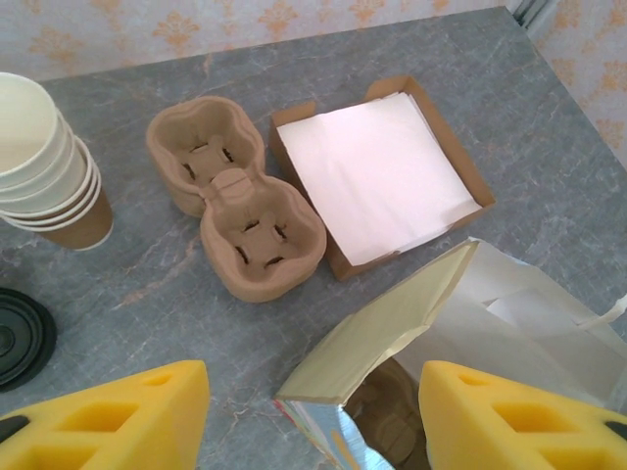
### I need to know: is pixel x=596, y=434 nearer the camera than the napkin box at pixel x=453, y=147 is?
yes

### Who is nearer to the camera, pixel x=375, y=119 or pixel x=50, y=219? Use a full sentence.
Looking at pixel x=375, y=119 and pixel x=50, y=219, what sits nearer the lens is pixel x=50, y=219.

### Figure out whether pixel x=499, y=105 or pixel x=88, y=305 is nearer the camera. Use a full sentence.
Looking at pixel x=88, y=305 and pixel x=499, y=105, what sits nearer the lens is pixel x=88, y=305.

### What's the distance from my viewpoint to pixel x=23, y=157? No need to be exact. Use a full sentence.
The distance from the camera to pixel x=23, y=157 is 27 centimeters.

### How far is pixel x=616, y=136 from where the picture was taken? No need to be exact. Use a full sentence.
Pixel x=616, y=136 has a depth from the camera of 64 centimeters.

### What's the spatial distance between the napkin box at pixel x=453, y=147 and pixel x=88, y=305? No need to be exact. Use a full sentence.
The estimated distance from pixel x=88, y=305 to the napkin box at pixel x=453, y=147 is 46 centimeters.

